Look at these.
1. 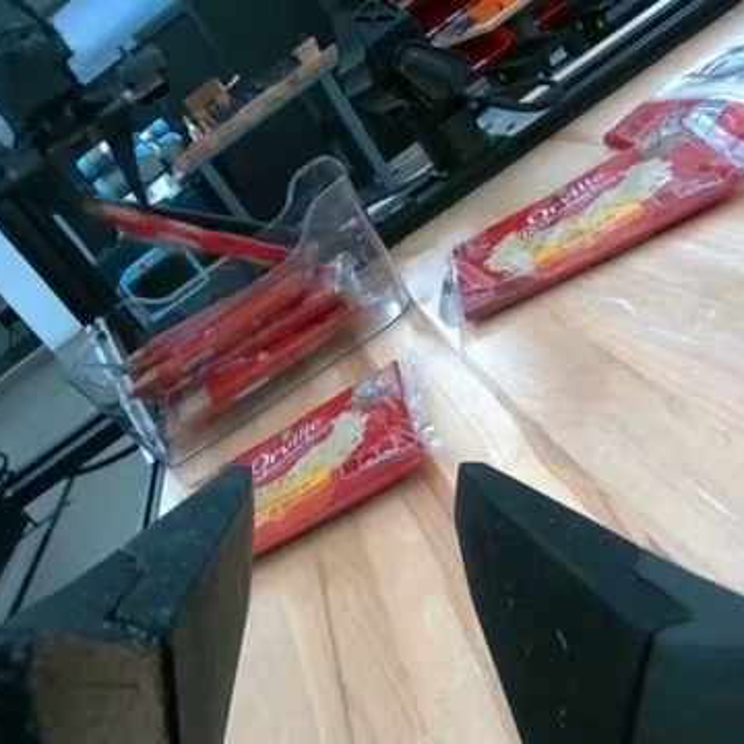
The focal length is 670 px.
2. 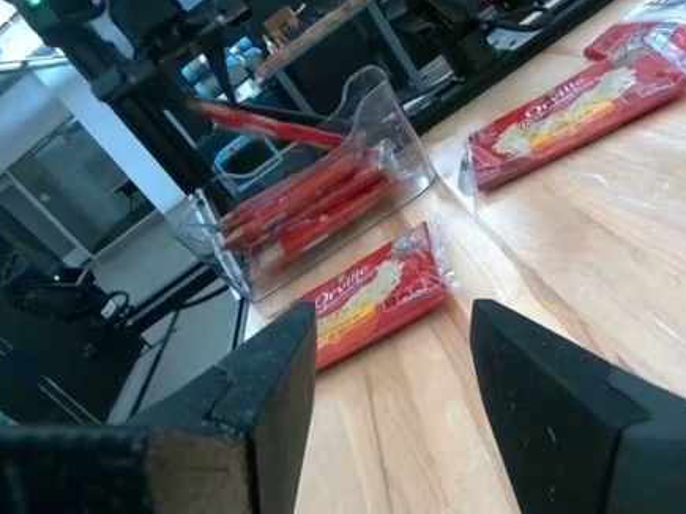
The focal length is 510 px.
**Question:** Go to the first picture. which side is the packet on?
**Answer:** Right

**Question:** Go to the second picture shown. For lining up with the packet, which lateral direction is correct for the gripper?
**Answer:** Right

